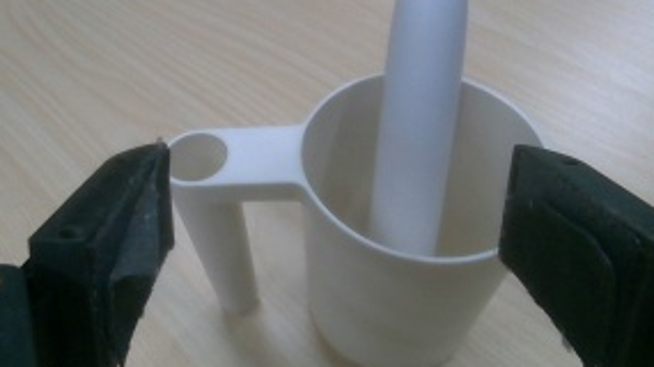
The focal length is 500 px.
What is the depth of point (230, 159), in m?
0.149
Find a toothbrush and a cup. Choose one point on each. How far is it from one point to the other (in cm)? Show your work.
Toothbrush: at (427, 33), depth ≈ 14.6 cm
Cup: at (398, 303), depth ≈ 14.7 cm
Offset in the image plane ≈ 8.0 cm
Depth offset = 14.7 - 14.6 = 0.1 cm
Distance = √(offset in the image plane² + depth offset²) = √(8.0² + 0.1²) = 8.0 cm
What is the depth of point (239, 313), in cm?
21.8
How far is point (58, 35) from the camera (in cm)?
36.8
